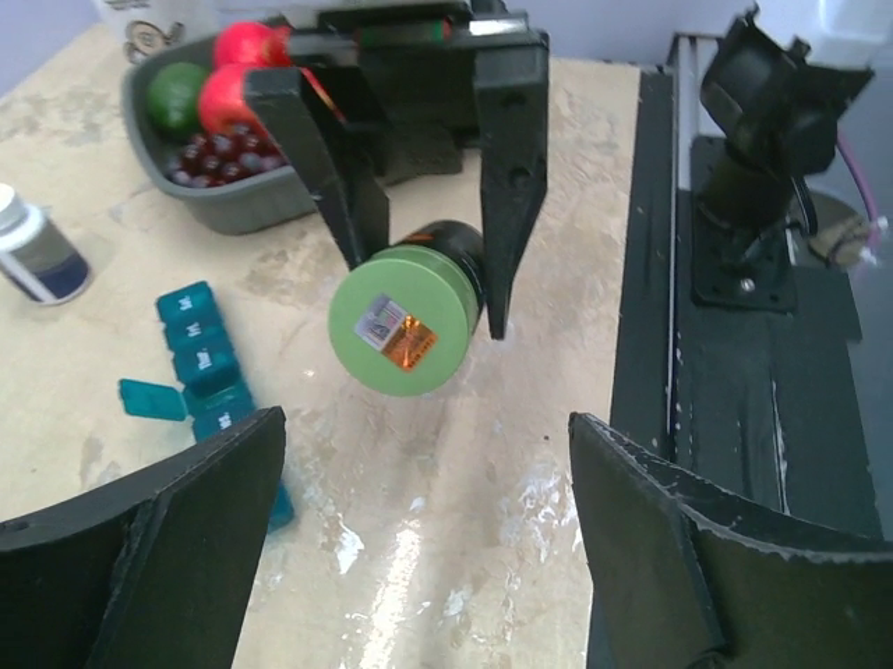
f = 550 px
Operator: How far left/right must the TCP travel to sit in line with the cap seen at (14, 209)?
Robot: 30.0 centimetres to the left
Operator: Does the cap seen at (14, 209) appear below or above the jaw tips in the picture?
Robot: above
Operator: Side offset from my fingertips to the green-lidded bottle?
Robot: 0.8 centimetres to the left
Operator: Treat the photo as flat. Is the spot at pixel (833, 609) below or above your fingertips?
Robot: below
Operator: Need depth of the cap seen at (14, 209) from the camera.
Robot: 37.8 centimetres
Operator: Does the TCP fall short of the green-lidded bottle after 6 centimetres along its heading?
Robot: no
